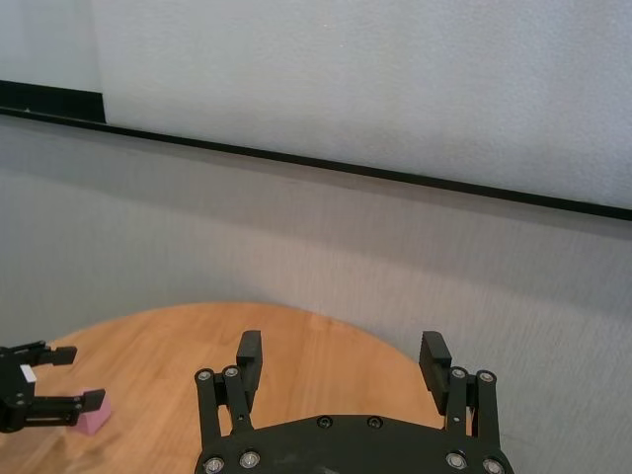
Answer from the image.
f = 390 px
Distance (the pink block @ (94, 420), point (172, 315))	20.5 cm.
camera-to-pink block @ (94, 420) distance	38.9 cm.
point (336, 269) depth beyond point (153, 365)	8.8 cm.
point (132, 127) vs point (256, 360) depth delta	44.1 cm.
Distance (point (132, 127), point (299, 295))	36.7 cm.
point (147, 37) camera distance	53.2 cm.
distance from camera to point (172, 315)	58.3 cm.
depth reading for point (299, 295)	61.7 cm.
